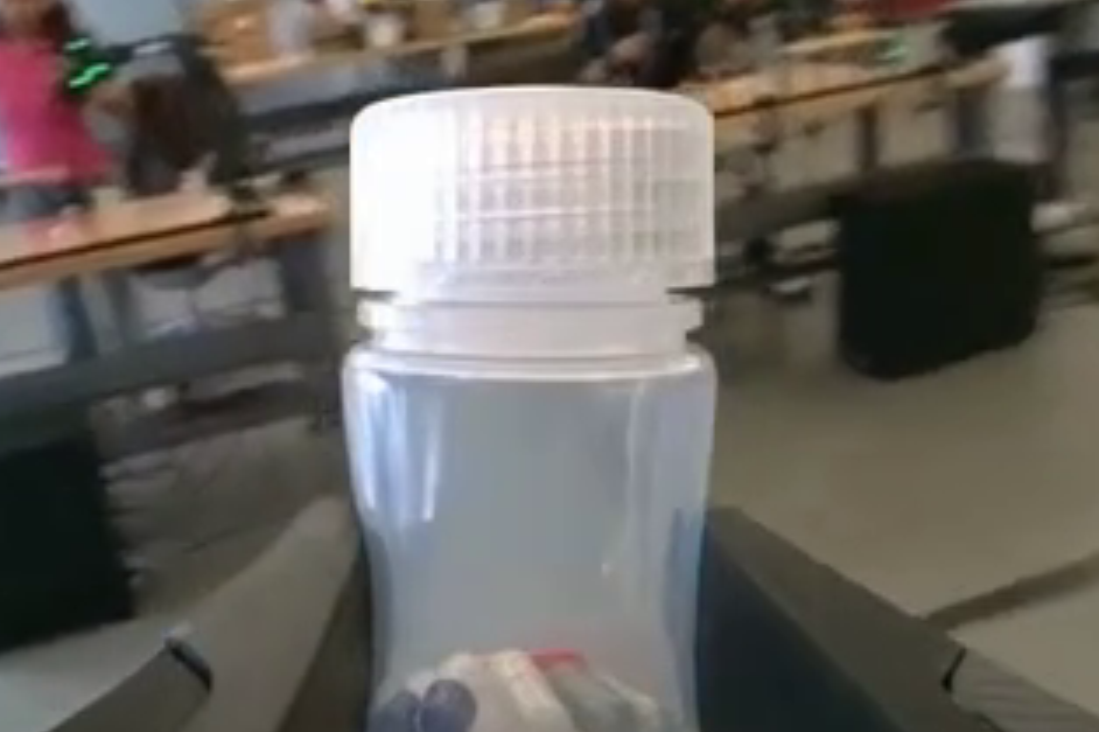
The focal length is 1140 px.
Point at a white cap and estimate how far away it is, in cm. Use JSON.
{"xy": [530, 190], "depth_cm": 8.9}
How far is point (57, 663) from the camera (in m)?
2.557
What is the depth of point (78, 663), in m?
2.562
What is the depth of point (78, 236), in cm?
289.6
